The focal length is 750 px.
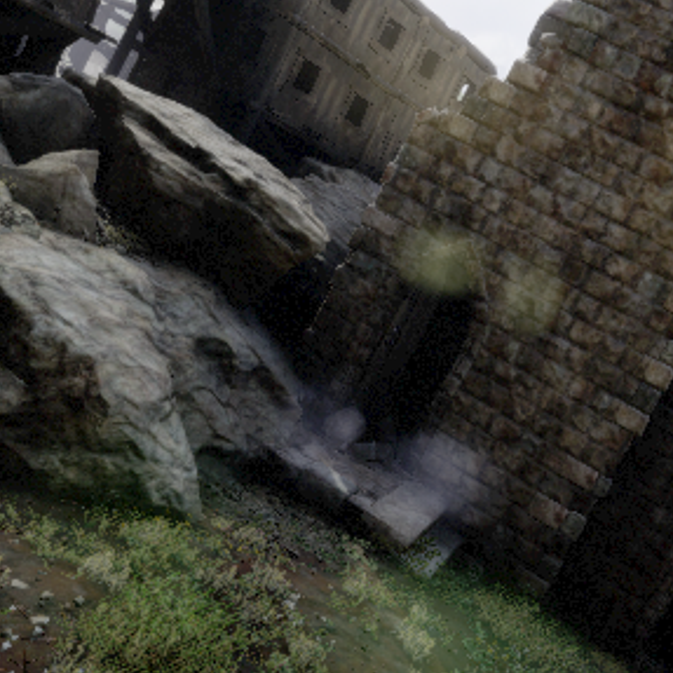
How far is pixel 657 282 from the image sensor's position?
38.3 feet

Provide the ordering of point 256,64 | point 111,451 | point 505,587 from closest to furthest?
point 111,451
point 505,587
point 256,64

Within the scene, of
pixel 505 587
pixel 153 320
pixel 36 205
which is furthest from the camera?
pixel 505 587

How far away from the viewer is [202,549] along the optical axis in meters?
8.49

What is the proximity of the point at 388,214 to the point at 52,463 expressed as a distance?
7.36 metres

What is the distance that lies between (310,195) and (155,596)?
14.2 meters

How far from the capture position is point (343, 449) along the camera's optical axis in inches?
513

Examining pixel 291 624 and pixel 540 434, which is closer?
pixel 291 624

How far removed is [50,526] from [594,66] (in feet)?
34.3

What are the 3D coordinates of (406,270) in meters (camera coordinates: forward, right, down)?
(13.31, 1.33, -1.16)

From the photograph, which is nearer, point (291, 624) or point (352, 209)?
point (291, 624)

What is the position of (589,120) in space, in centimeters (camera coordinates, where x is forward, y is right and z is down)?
(1209, 426, -359)

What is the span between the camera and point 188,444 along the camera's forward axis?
990 centimetres

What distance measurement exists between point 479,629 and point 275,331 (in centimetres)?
712

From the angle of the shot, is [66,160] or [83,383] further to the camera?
[66,160]

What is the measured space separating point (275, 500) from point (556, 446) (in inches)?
189

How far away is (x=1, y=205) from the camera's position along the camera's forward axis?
10760 mm

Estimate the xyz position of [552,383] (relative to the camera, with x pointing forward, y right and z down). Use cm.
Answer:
(1234, 372, 80)

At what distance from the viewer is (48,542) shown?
23.3ft

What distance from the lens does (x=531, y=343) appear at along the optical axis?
41.0 feet

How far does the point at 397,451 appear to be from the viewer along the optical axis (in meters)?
14.0

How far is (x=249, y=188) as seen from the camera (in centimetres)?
1308

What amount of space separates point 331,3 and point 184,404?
20.0m
